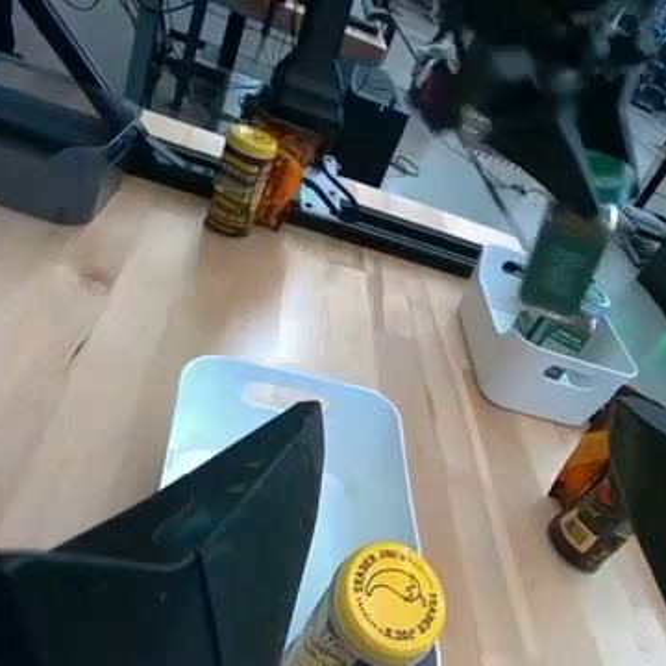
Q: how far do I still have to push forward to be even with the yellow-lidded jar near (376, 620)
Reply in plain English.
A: The yellow-lidded jar near (376, 620): 3.5 inches.
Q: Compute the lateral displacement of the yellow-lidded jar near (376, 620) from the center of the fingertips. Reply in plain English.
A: Maybe 0.8 inches to the left.
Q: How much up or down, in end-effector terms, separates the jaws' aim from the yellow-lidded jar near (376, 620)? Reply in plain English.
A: Moving 5.5 inches down aligns it.
